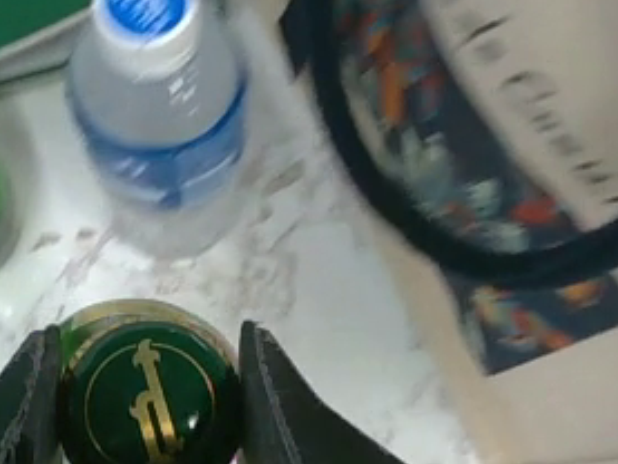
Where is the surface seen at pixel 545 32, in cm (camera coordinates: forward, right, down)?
(23.9, 6.0, -5.2)

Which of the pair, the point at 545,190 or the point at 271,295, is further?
the point at 271,295

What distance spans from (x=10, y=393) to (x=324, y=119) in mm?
224

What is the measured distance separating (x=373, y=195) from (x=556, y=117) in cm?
7.2

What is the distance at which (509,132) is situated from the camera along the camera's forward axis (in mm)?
274

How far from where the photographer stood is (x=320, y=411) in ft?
0.346

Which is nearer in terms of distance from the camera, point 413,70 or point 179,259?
point 413,70

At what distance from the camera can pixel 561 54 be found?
0.237 metres

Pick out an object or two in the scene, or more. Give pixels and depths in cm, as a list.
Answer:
- green bottle [148,402]: 12.8 cm

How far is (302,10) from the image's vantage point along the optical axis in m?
0.319

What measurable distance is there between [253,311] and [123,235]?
75mm

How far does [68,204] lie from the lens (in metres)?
0.439

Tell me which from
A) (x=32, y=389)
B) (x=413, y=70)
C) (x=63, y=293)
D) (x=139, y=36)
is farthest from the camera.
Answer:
(x=63, y=293)

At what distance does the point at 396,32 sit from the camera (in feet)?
1.103

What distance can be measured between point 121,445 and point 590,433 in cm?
24.6

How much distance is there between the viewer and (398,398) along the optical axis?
43.4 centimetres

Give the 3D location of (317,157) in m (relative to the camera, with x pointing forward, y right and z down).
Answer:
(0.460, 0.003, -0.039)

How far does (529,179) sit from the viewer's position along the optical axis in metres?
0.281
